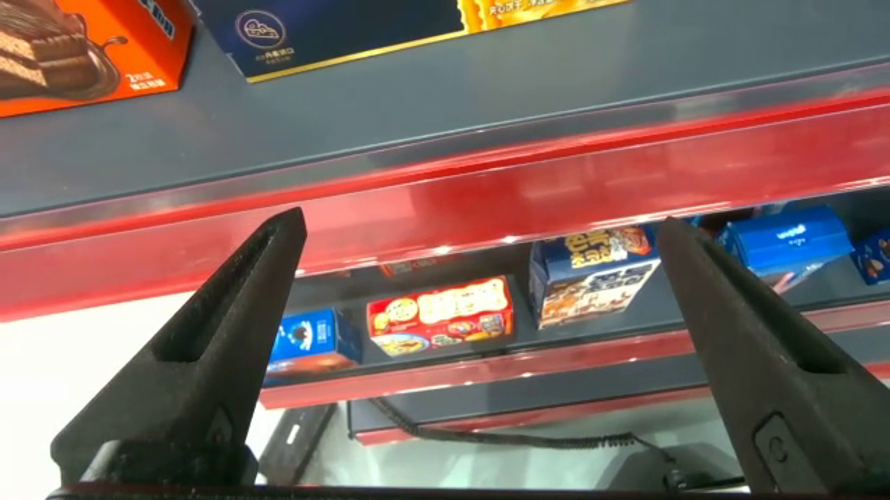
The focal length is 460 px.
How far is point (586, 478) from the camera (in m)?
0.859
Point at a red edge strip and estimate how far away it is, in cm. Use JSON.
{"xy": [654, 346], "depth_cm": 51.7}
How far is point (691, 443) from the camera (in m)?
0.862
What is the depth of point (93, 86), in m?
0.175
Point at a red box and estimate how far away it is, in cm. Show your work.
Pixel: (447, 317)
Endpoints: (370, 332), (512, 303)
Span in pixels = sqrt((512 - 370)^2 + (332 - 303)^2) = 145 px
Physical span: about 14.4 cm
Distance = focal length * physical span / span in pixels = 460 * 14.4 / 145 = 45.7 cm
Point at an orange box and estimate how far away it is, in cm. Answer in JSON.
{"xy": [91, 50], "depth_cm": 16.2}
